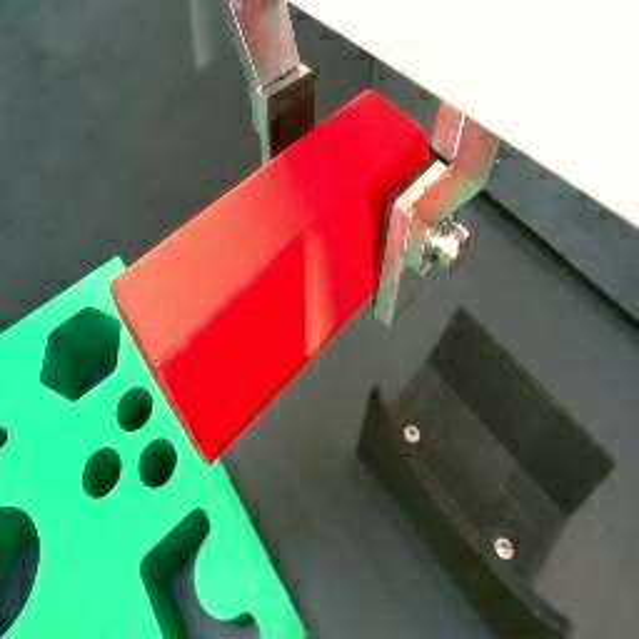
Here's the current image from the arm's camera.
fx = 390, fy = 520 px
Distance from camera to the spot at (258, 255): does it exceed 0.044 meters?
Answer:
Yes
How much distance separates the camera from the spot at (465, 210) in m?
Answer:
0.374
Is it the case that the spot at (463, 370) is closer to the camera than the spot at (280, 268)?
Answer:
No
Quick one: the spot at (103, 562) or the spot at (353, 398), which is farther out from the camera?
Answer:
spot at (353, 398)
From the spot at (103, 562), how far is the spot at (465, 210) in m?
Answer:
0.355
